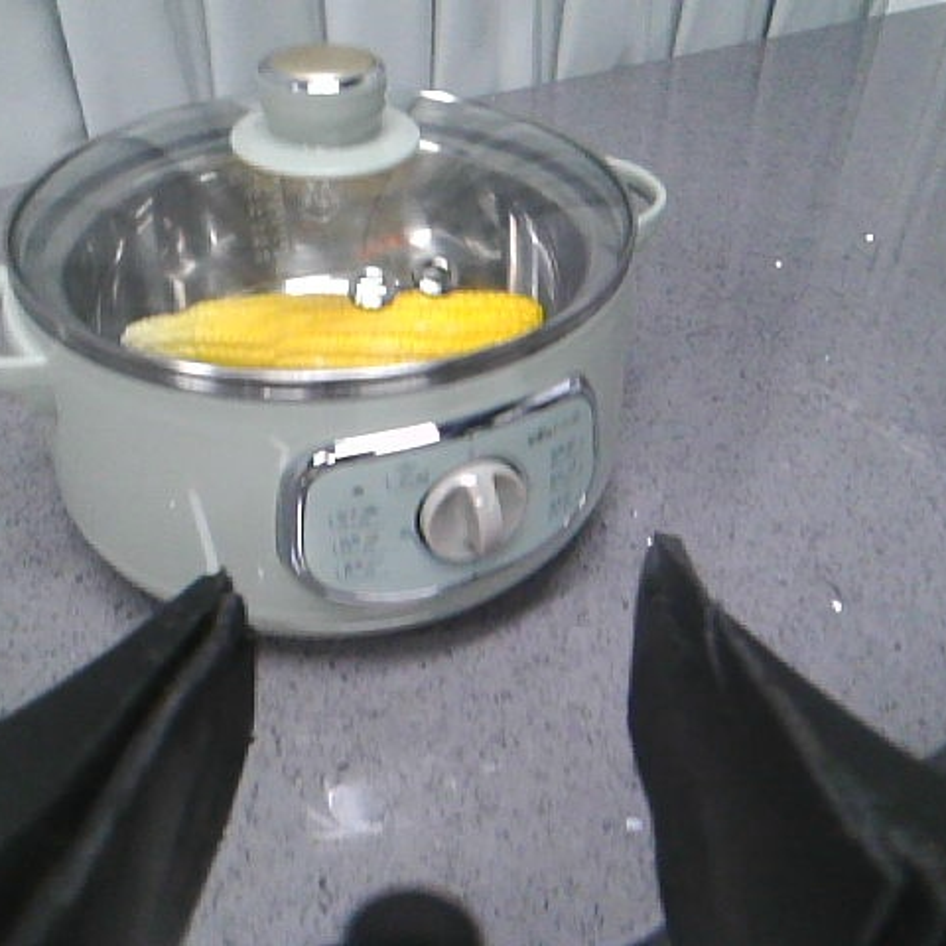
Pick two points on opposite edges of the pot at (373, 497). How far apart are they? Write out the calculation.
Actual size ≈ 24.4 cm
Edges: (10, 218), (610, 470)
Apparent size = √((610 - 10)² + (470 - 218)²) = 651 px
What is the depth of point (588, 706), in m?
0.362
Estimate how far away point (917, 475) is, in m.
0.467
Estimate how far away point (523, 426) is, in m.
0.319
